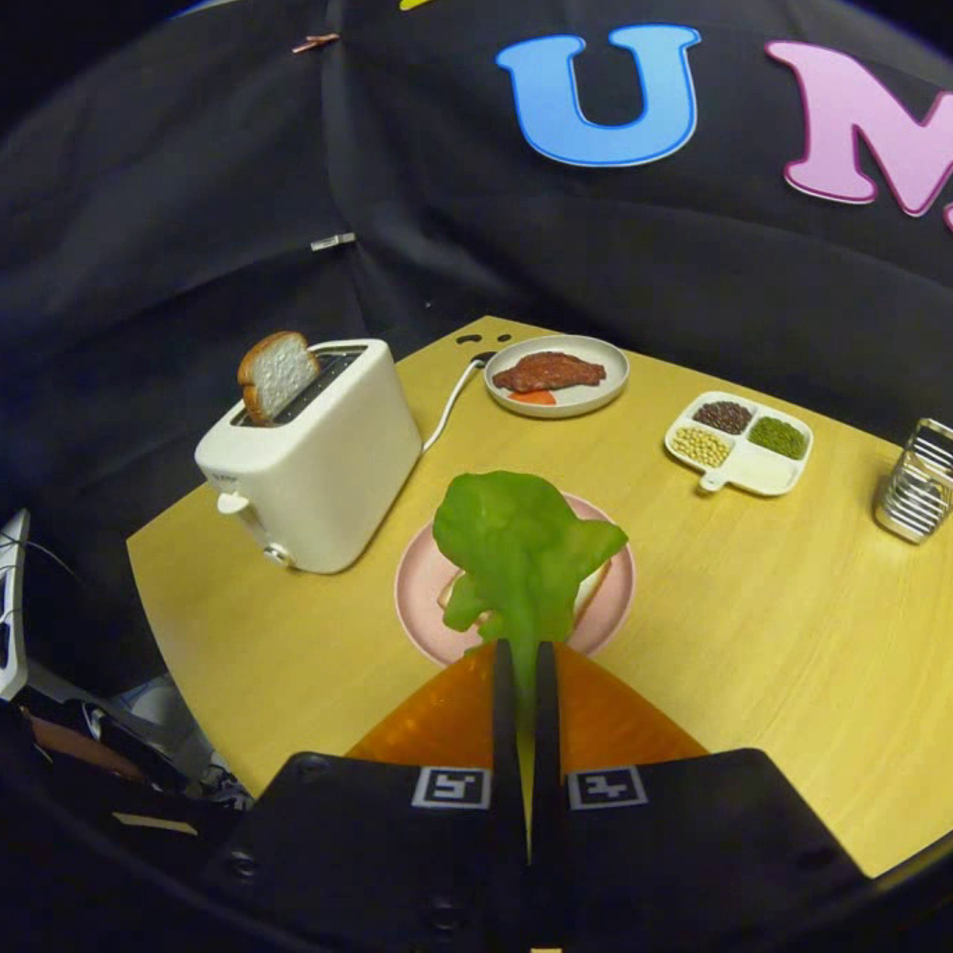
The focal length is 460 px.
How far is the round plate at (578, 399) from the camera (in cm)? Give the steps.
Real size: about 20.4 cm
Edge pixels: (484, 376), (627, 376)
Size in pixels = 627 - 484 = 143 px
Distance from the camera = focal length * real size / size in pixels = 460 * 20.4 / 143 = 65.6 cm
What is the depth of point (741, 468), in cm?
45.9
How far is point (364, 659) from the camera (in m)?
0.345
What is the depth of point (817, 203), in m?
0.368
